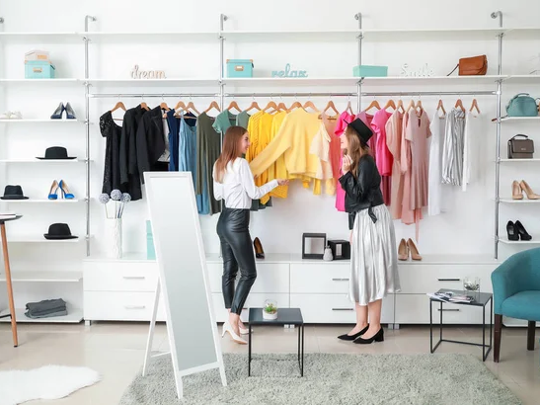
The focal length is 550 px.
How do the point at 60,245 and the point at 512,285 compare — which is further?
the point at 60,245

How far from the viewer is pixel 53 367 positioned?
3753 millimetres

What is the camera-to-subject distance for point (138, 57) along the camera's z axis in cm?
526

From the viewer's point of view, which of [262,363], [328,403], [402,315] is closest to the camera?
[328,403]

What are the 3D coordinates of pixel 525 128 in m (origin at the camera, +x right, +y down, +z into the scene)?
(2.41, -0.69, 5.17)

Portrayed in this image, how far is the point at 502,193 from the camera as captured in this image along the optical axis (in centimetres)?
522

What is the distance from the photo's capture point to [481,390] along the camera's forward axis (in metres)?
3.35

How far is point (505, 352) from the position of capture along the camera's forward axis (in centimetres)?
421

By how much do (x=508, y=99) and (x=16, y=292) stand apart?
16.7ft

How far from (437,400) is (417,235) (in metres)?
2.10

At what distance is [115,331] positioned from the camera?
4745mm

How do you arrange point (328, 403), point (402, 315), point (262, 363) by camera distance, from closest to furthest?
point (328, 403), point (262, 363), point (402, 315)

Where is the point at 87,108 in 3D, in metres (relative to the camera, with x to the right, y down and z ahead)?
(-1.74, -0.90, 5.20)

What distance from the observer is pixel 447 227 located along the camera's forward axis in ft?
17.2

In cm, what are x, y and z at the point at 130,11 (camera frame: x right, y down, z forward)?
(-133, -182, 521)

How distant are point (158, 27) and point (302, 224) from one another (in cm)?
234

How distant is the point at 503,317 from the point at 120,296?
136 inches

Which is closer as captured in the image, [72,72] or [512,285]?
[512,285]

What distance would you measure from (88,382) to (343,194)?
2625mm

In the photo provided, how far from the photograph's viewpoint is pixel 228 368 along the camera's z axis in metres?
3.69

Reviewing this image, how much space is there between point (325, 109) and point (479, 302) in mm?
2258

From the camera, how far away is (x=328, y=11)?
203 inches

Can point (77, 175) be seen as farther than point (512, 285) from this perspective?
Yes
